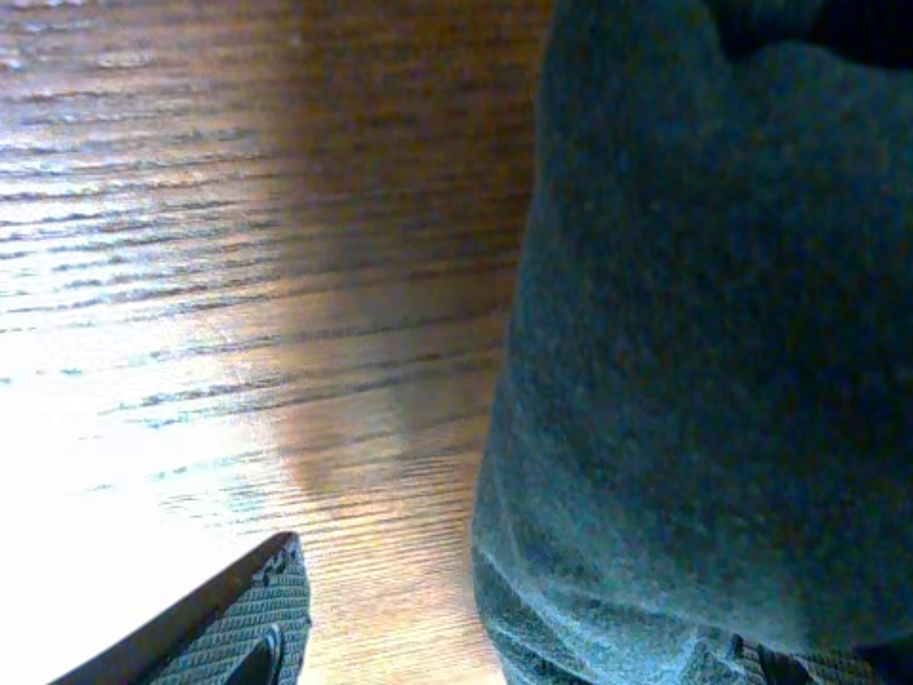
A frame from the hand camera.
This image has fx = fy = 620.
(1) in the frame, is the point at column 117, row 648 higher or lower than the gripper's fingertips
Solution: In the frame, the point at column 117, row 648 appears lower than the gripper's fingertips.
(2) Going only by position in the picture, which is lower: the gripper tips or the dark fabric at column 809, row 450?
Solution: In the picture, the gripper tips appear lower than the dark fabric at column 809, row 450.
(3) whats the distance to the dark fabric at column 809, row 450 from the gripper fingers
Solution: The dark fabric at column 809, row 450 is 5.2 centimeters away.
